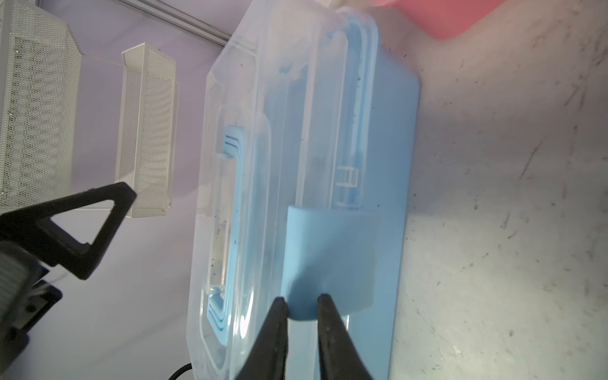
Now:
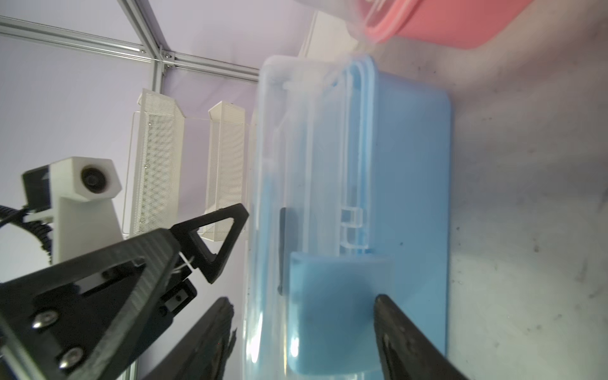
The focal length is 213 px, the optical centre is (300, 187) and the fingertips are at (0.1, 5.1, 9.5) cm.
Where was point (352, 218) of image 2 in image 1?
[347, 178]
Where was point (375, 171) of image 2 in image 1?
[369, 134]
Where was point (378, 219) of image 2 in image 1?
[365, 183]
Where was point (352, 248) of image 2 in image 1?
[343, 206]
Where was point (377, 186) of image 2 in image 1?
[367, 152]
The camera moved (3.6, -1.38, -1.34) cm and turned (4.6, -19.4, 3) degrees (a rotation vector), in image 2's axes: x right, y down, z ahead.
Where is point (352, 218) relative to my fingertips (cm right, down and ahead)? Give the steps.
In image 1: (347, 178)
Lens distortion: small
Without the rotation = (347, 178) rotated by (-4.6, 19.4, -3) degrees = (432, 190)
Shift in x = 432 − 352 = 80 px
Pixels from centre = 432 − 300 = 132 px
Depth = (focal length × move right − pixels from centre × move ahead) ÷ shift = (213 × 3.6 − 132 × (-1.34)) ÷ 80 = (766.8 − (-176.88)) ÷ 80 = 943.68 ÷ 80 = 11.8 cm
Right of the camera = (x − centre x) × depth ÷ focal length = (352 − 300) × 11.8 ÷ 213 = 2.9 cm
Down from the camera = (y − centre y) × depth ÷ focal length = (218 − 187) × 11.8 ÷ 213 = 1.7 cm
Offset = (right, down, depth) − fingertips = (2.9, 1.7, 11.8) − (0.1, 5.1, 9.5) = (2.8, -3.4, 2.3) cm
If I closed now, would that point be between the fingertips? no
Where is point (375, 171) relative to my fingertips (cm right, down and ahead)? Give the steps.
In image 1: (369, 134)
Lens distortion: small
Without the rotation = (369, 134) rotated by (-4.6, 19.4, -3) degrees = (457, 137)
Shift in x = 457 − 375 = 82 px
Pixels from centre = 457 − 300 = 157 px
Depth = (focal length × move right − pixels from centre × move ahead) ÷ shift = (213 × 3.6 − 157 × (-1.34)) ÷ 82 = (766.8 − (-210.38)) ÷ 82 = 977.18 ÷ 82 = 11.9 cm
Right of the camera = (x − centre x) × depth ÷ focal length = (375 − 300) × 11.9 ÷ 213 = 4.2 cm
Down from the camera = (y − centre y) × depth ÷ focal length = (171 − 187) × 11.9 ÷ 213 = -0.9 cm
Offset = (right, down, depth) − fingertips = (4.2, -0.9, 11.9) − (0.1, 5.1, 9.5) = (4.1, -6.0, 2.4) cm
If I closed now, would that point be between the fingertips? no
